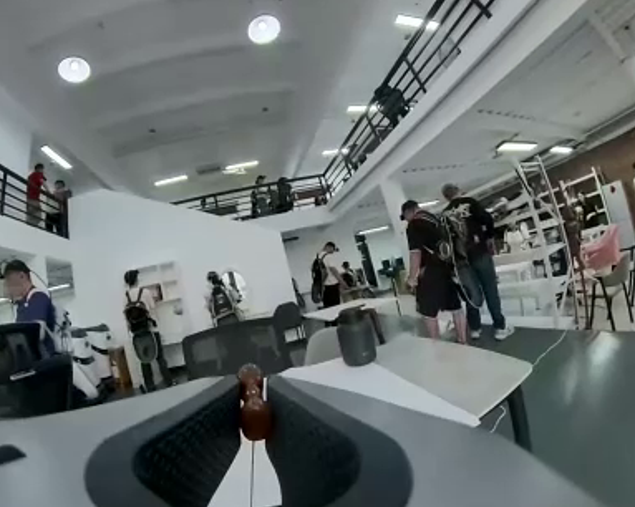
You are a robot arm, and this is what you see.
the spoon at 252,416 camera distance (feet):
0.3
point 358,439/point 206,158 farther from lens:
point 206,158
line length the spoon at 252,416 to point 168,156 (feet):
23.3
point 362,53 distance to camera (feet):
12.9
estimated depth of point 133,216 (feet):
10.9
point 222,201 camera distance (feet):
17.3
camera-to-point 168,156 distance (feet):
18.1
